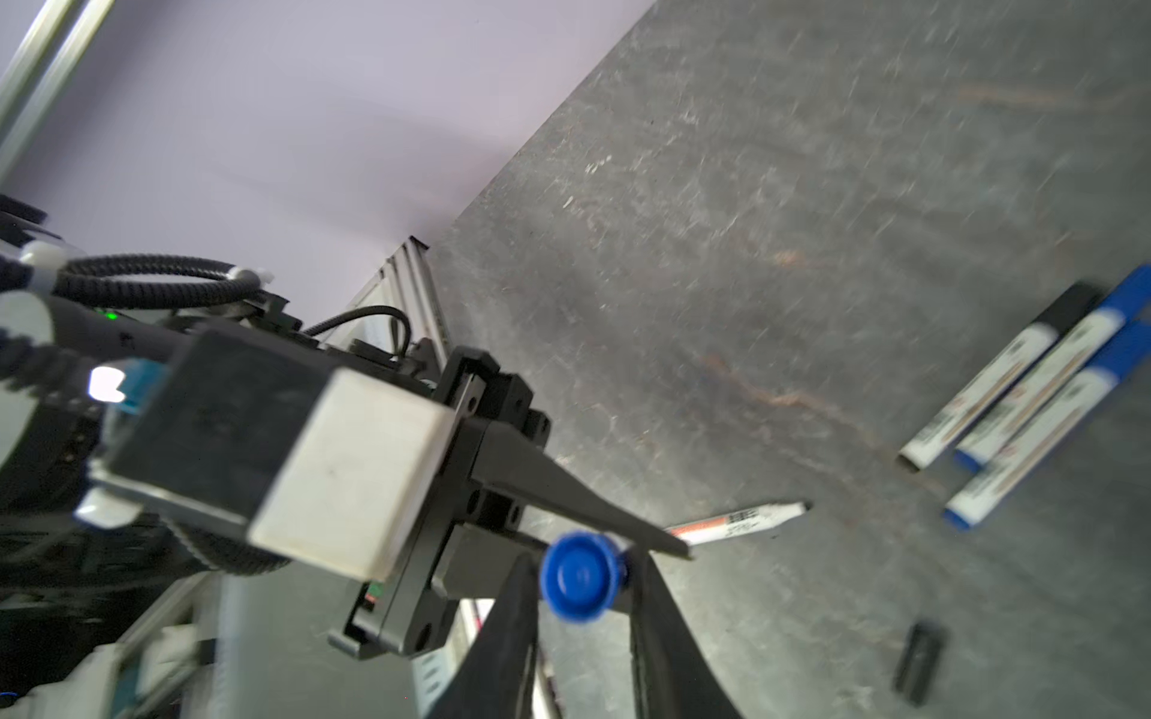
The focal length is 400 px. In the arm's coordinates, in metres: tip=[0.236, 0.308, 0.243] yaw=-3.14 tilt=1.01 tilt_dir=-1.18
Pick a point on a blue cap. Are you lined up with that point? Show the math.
Blue cap: at (585, 570)
Where the gripper would land if it went straight down: (756, 554)
Error right in the image ≈ 0.013 m, ignoring height (the point only appears left of the landing spot because of the viewpoint)
Error up in the image ≈ 0.002 m
Image right, in the arm's axes = (cos(yaw), sin(yaw)) = (cos(-3.14), sin(-3.14)) = (-1.000, -0.002)
Image up, in the arm's axes = (-sin(yaw), cos(yaw)) = (0.002, -1.000)
Move = error right × image right + error up × image up = 0.013 × (-1.000, -0.002) + 0.002 × (0.002, -1.000) = (-0.013, -0.002) m
Goal = tip + move = (0.236, 0.308) + (-0.013, -0.002) = (0.223, 0.306) m
Length of the move = √((-0.013)² + (-0.002)²) = 0.013 m
Lined up (within 0.02 m)? 0.013 < 0.02, so yes
